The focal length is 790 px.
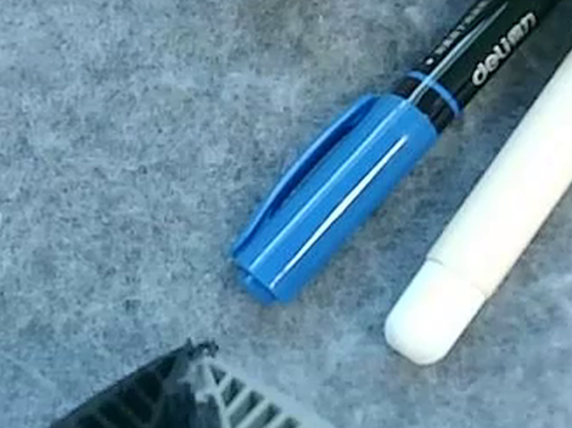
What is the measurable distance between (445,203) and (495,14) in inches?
1.32

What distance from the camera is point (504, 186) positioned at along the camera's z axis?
0.434 ft

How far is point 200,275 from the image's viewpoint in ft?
0.46

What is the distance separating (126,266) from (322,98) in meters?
0.05

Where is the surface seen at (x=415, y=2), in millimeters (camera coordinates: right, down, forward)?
(23, -38, 146)

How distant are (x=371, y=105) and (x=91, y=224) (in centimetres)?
5.4

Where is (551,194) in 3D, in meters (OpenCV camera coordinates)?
(0.043, -0.003, 0.133)

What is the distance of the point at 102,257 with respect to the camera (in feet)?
0.46

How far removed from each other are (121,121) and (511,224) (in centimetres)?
7.1

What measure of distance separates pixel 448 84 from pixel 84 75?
2.61 inches

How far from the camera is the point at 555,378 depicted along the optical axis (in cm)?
13.3

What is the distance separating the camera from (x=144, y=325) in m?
0.14

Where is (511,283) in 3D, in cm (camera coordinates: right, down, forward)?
(3.8, 1.2, 13.6)

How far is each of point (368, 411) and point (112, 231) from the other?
5.5 cm

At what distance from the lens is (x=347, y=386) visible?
134mm

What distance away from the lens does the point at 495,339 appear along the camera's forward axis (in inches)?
5.30

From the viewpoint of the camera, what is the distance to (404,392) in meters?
0.13

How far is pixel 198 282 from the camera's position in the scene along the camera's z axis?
0.14 m
